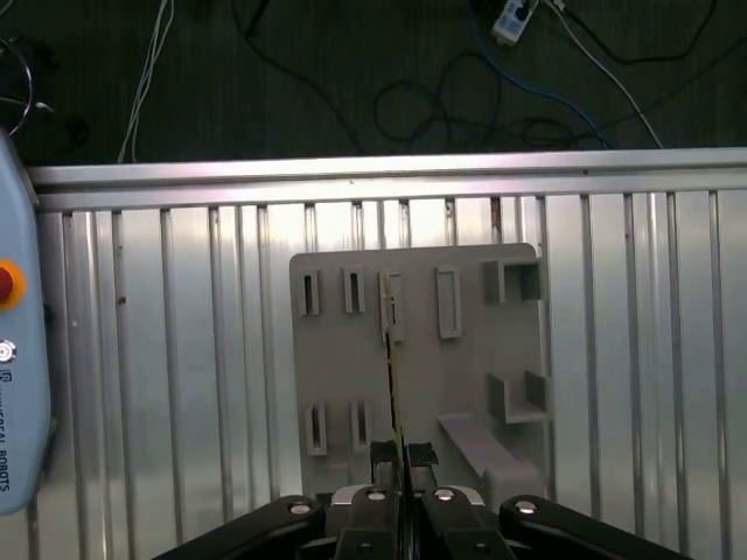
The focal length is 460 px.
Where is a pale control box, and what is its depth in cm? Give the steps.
Pixel: (18, 386)
Endpoints: (25, 170), (25, 506)
Size in the image = 506 − 170 = 336 px
Actual size ≈ 25.4 cm
Distance from the camera = focal length × actual size ÷ size in the image = 460 × 25.4 ÷ 336 = 34.8 cm
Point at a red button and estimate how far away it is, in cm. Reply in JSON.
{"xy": [6, 284], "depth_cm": 32.8}
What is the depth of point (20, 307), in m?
0.337
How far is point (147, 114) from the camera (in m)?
1.202
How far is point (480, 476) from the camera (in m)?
0.274
